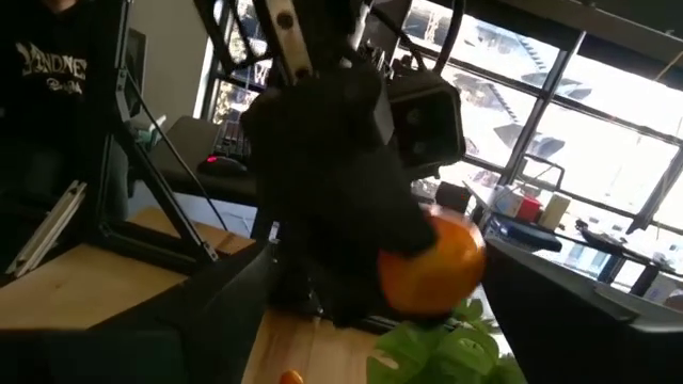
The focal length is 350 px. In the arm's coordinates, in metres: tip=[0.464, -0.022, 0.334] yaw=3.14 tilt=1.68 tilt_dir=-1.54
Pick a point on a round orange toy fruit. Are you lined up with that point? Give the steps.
Round orange toy fruit: at (428, 281)
Spot straight below the gripper: (381, 252)
Gap right in the image ≈ 0.011 m
Gap up in the image ≈ -0.015 m
Image right, in the arm's axes = (cos(yaw), sin(yaw)) = (cos(3.14), sin(3.14)) = (-1.000, 0.002)
Image up, in the arm's axes = (-sin(yaw), cos(yaw)) = (-0.002, -1.000)
Move = gap right × image right + gap up × image up = 0.011 × (-1.000, 0.002) + (-0.015) × (-0.002, -1.000) = (-0.011, 0.015) m
New position = tip + move = (0.464, -0.022) + (-0.011, 0.015) = (0.453, -0.007) m
Length of the move = √((-0.011)² + 0.015²) = 0.019 m
Lined up (within 0.02 m)? 0.019 < 0.02, so yes
